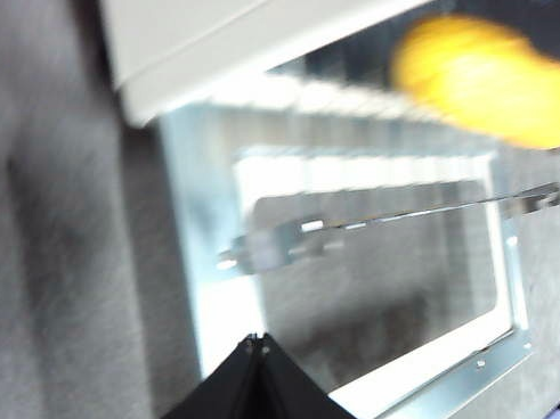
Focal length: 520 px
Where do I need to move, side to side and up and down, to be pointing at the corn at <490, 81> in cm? 10.8 right, 5.8 up
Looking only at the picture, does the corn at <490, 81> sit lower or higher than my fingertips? higher
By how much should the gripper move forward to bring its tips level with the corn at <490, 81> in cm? 14.9
